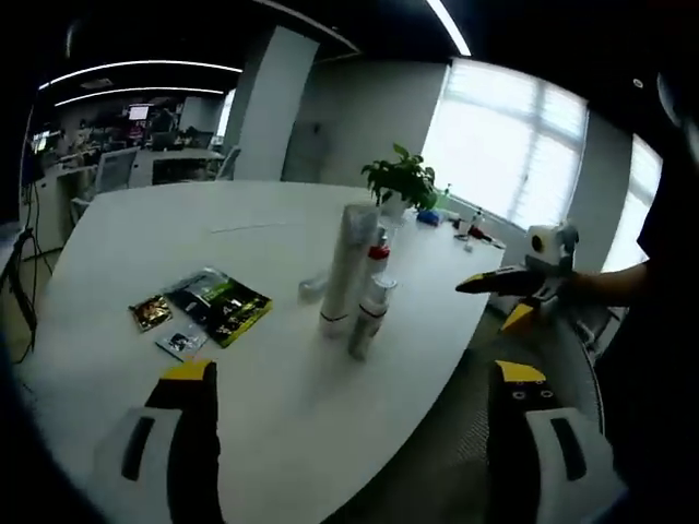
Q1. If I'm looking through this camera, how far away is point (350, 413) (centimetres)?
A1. 21.7 cm

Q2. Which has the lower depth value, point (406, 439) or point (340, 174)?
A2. point (406, 439)

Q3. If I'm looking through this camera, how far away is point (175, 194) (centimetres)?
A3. 65.3 cm

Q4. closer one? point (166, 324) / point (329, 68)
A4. point (166, 324)

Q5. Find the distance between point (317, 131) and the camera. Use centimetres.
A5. 323.0 cm

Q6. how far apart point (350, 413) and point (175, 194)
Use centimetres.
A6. 90.3 cm

